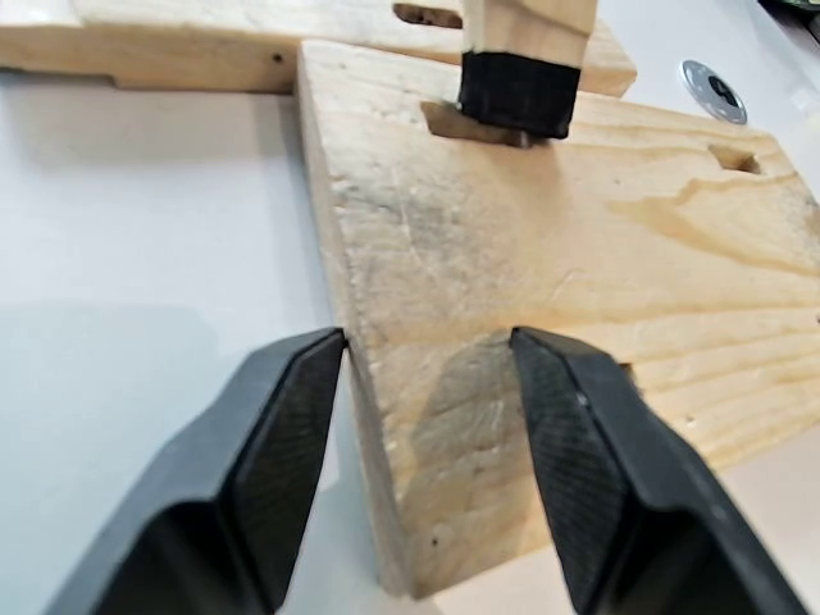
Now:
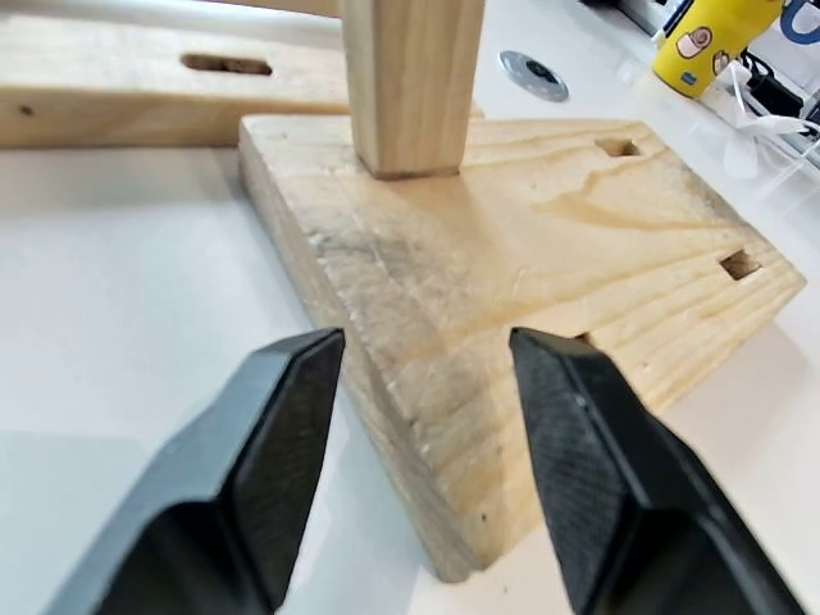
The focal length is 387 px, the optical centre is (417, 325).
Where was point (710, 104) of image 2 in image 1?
out of view
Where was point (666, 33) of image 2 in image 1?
out of view
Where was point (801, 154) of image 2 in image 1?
out of view
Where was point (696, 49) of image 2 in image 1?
out of view
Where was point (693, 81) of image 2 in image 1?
out of view
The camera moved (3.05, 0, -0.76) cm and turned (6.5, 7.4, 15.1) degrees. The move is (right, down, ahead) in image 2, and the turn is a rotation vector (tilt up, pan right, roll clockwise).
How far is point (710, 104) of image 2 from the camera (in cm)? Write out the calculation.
Match in image 1: out of view, so can't triangulate
Depth: about 46.4 cm
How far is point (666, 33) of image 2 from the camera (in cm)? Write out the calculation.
Match in image 1: out of view, so can't triangulate
Depth: about 45.3 cm
